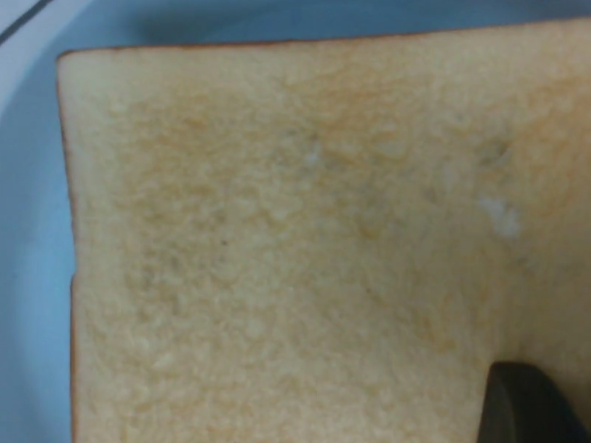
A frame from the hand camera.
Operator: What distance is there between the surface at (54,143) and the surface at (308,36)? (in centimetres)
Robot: Approximately 7.5 cm.
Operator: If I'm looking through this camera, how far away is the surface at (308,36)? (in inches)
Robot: Approximately 6.9 in.
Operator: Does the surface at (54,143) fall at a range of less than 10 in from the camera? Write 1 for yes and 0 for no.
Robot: 1
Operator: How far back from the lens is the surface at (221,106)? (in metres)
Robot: Approximately 0.122 m.
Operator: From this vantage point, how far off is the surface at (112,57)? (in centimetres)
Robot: Approximately 12.5 cm.
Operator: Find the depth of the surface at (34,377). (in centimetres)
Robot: Approximately 18.3 cm.
